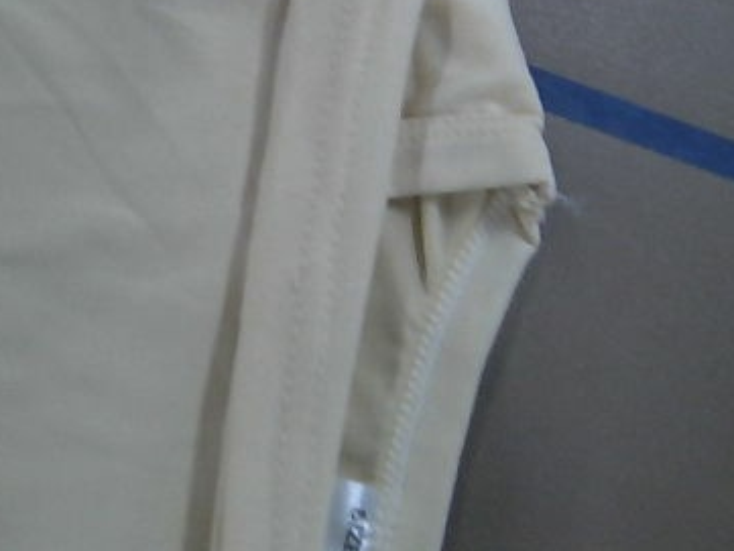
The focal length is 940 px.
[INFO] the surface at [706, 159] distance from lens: 0.245m
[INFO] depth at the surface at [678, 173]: 0.243m
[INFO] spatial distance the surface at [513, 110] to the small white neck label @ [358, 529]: 0.103m
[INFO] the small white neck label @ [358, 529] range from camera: 0.211m
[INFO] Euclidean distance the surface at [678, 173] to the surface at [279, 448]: 0.122m
